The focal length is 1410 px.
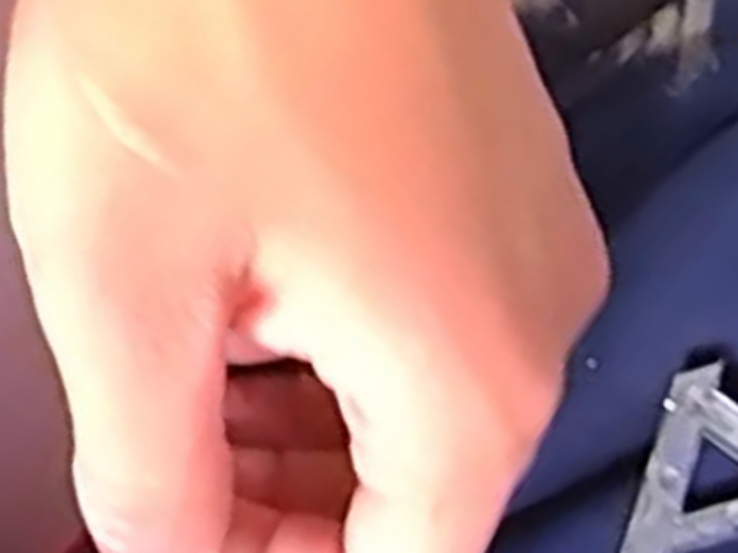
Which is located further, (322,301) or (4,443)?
(4,443)

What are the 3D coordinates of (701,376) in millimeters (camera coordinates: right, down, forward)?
(57, 17, 247)

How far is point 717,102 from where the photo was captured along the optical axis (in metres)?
0.254

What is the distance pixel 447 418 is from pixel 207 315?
1.28 inches

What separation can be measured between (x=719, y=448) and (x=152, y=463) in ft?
0.366

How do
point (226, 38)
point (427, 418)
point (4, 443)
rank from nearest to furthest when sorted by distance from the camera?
point (226, 38) < point (427, 418) < point (4, 443)

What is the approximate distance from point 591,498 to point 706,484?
20 millimetres

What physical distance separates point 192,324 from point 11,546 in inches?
3.04

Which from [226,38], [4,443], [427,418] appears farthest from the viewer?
[4,443]

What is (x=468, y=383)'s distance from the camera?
0.562ft

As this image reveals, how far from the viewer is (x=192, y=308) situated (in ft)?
0.536

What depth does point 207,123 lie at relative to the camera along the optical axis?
0.155m

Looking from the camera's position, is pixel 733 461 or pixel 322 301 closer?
pixel 322 301

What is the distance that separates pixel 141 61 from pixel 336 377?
1.89 inches

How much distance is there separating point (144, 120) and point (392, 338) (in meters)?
0.039

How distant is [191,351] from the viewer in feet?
0.543

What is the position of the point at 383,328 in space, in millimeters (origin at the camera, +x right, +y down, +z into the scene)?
(2, 6, 167)

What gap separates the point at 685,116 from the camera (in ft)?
0.836

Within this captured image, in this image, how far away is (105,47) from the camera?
15.4cm

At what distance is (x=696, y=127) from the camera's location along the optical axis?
0.254 metres

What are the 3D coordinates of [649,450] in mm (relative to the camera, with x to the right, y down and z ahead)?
(48, 30, 247)

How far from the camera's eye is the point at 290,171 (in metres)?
0.158

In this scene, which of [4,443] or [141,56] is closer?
[141,56]
